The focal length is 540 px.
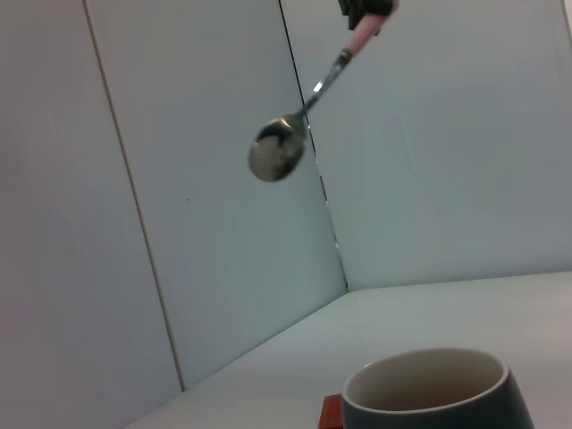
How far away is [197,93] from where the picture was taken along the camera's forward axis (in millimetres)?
716

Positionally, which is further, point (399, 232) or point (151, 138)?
point (399, 232)

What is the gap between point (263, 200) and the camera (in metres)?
0.793

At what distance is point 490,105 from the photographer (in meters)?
0.745

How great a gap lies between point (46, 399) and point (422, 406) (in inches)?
14.55

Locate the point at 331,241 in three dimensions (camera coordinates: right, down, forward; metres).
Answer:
(0.087, 0.043, 0.922)

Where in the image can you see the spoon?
(279,152)

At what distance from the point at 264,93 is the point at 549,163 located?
41.0 cm

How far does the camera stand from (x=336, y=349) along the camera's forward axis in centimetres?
63.3

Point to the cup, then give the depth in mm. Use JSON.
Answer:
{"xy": [433, 393], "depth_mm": 268}

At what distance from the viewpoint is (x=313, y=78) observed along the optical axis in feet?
2.969

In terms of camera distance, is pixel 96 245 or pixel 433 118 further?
pixel 433 118

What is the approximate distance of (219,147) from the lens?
736 mm

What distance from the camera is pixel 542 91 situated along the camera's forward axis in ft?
2.310

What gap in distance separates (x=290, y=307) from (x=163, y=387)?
25.5 cm

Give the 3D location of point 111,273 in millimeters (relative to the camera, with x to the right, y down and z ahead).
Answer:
(-176, 60, 571)

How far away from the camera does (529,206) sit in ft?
2.423

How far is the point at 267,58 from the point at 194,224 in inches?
12.97

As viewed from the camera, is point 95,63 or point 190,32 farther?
point 190,32
